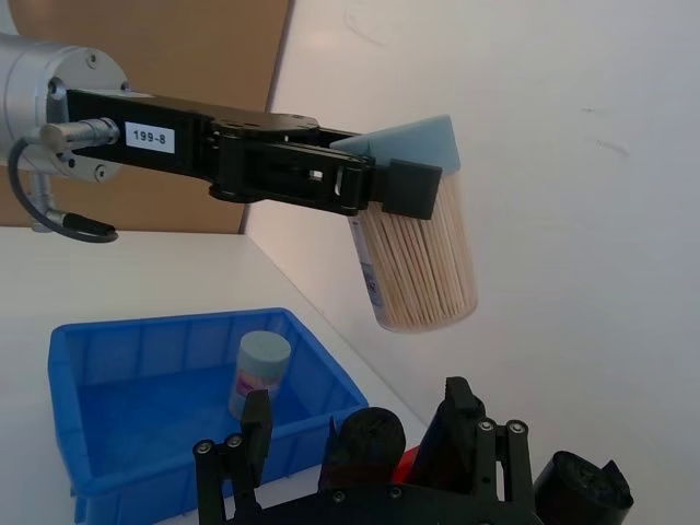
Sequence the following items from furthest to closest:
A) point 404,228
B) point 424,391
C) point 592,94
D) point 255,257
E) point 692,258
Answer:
point 255,257
point 424,391
point 592,94
point 692,258
point 404,228

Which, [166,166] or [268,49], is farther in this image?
[268,49]

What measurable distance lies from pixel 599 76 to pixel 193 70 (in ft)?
1.792

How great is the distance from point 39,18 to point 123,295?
356 millimetres

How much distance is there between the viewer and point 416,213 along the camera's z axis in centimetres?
15.1

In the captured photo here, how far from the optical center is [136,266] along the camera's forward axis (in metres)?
0.643

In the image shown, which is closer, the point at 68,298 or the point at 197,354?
the point at 197,354

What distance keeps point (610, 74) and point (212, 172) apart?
0.347 m

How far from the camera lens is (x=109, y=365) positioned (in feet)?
1.374

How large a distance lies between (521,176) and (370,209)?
0.305m

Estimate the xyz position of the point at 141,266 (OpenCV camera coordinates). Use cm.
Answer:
(-31.1, 0.5, 64.7)

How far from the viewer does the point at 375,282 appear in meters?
0.178

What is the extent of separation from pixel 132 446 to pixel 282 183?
34.1 centimetres

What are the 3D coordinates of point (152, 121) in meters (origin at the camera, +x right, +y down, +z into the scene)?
(-0.075, -0.054, 0.165)

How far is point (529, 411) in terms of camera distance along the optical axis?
0.411m

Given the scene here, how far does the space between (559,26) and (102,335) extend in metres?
0.506

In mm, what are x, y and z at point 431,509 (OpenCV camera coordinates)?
(22, 64, 110)

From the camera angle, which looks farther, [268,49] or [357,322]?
[268,49]

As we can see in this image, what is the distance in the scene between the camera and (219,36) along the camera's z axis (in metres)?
0.641

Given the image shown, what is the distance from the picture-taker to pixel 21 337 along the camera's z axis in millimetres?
460

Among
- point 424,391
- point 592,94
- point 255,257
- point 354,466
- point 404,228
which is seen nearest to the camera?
point 404,228

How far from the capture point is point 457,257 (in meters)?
0.171

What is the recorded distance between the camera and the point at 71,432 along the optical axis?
294mm
